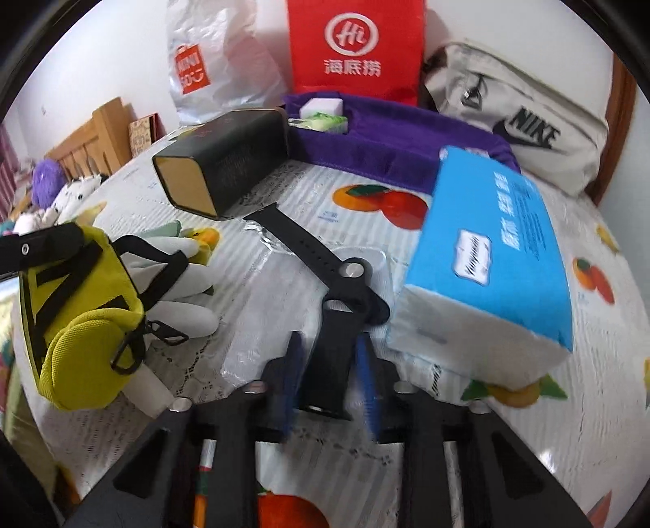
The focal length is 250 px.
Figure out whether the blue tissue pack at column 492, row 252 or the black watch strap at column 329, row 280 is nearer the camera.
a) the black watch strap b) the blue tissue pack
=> b) the blue tissue pack
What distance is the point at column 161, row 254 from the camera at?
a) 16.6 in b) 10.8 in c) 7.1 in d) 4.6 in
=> d) 4.6 in
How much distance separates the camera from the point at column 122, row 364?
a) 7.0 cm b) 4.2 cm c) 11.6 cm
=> a) 7.0 cm
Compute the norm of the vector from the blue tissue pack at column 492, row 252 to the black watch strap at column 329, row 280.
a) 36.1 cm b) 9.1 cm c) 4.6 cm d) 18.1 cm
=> b) 9.1 cm
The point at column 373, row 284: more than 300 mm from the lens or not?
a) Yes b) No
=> b) No
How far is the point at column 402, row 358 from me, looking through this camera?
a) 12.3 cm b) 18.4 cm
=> a) 12.3 cm
